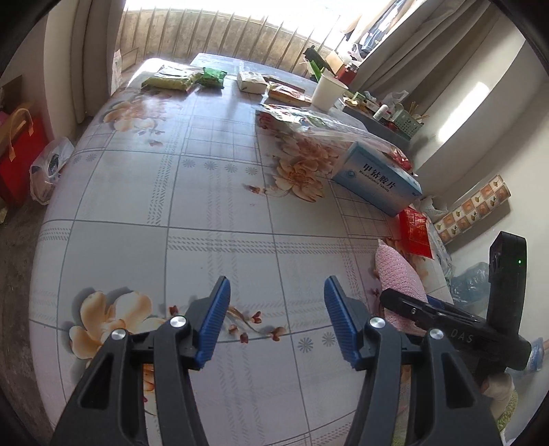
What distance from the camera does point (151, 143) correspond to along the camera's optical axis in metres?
0.207

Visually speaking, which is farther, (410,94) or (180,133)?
(410,94)

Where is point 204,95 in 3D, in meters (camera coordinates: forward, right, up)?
(0.305, -0.126, 0.242)

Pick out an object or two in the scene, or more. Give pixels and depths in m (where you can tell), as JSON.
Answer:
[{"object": "clear plastic bag", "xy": [318, 123]}, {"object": "red bag", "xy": [17, 154]}, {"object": "white paper cup", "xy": [328, 91], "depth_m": 0.405}, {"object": "white box", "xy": [251, 82], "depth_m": 0.345}, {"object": "sponge", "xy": [395, 274], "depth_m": 0.178}]

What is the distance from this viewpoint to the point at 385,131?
94.2cm

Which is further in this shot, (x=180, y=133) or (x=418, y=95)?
(x=418, y=95)

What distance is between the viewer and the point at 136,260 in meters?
0.142

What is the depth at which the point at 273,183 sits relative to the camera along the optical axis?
24.7 cm

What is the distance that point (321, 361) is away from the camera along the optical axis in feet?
0.520

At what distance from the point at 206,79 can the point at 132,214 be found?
313 millimetres

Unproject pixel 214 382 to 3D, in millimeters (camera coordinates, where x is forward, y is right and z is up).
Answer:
(121, -44, -110)

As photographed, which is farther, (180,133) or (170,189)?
(180,133)

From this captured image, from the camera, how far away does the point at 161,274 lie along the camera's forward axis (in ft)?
0.482

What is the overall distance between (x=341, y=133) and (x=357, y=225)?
0.124 meters

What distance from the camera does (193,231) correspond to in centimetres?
17.7

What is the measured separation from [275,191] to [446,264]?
1.514 metres

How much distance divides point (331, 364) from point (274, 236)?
13.6 cm

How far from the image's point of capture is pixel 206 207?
7.66 inches
